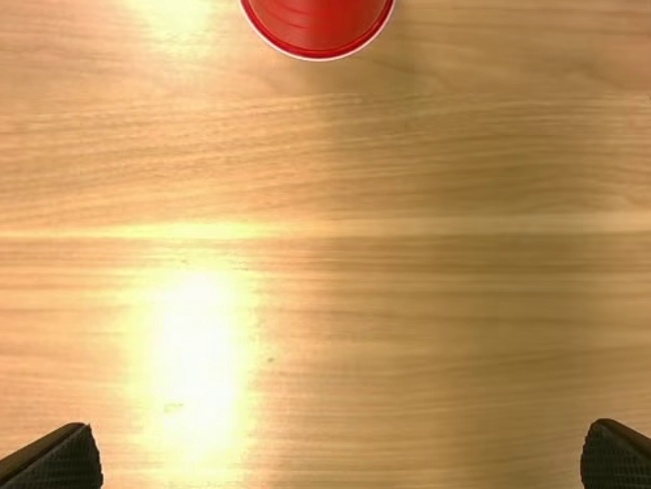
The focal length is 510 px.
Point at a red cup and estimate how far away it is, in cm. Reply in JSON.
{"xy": [312, 12], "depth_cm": 26.5}
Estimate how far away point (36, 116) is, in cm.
30.7
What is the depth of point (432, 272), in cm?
32.4
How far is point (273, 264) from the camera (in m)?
0.320
